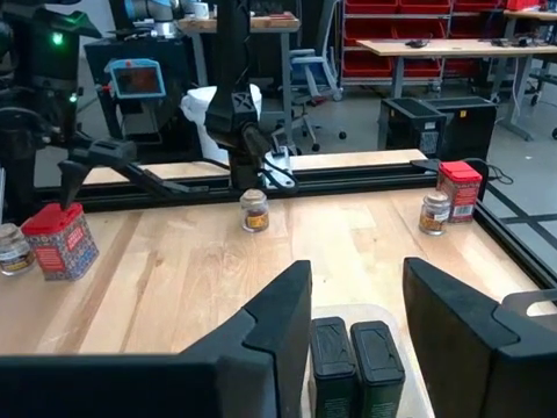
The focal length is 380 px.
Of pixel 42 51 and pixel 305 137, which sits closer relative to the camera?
pixel 42 51

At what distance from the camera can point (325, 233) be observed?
56.7 centimetres

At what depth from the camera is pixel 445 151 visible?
2.38 meters

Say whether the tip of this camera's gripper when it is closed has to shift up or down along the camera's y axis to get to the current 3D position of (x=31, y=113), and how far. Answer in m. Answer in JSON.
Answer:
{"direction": "up", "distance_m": 0.112}

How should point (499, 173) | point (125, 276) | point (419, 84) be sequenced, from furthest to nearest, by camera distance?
point (419, 84) > point (499, 173) > point (125, 276)

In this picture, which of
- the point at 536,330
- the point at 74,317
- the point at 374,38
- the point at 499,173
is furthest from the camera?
the point at 374,38

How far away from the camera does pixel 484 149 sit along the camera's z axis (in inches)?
96.65

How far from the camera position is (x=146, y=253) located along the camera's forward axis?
1.806 ft

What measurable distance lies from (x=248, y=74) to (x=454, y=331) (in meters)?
0.58

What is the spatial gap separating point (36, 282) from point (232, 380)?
1.841 ft

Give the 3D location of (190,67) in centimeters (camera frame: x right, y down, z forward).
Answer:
(-59.0, -96.3, 262.7)

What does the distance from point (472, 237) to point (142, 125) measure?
256.5 cm

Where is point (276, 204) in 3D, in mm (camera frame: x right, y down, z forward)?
(-1, -7, 652)

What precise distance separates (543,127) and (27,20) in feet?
13.86

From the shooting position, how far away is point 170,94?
8.502ft

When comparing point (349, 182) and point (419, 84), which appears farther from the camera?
point (419, 84)

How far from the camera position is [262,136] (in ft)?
2.01

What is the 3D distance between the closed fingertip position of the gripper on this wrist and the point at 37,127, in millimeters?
401

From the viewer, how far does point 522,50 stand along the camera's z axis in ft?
9.46

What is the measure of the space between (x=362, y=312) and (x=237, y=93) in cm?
38.6

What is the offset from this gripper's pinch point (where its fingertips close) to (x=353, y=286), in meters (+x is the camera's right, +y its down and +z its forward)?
(0.073, 0.079, 0.358)

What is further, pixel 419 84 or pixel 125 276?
pixel 419 84

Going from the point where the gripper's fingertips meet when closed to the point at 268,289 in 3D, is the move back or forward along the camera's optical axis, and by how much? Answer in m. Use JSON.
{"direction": "back", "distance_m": 0.023}

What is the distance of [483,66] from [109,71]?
4.08m

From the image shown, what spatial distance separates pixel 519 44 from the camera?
3058mm

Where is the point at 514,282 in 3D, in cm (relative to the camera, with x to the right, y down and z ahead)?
(30.3, 9.5, 45.0)

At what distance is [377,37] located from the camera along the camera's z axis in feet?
12.43
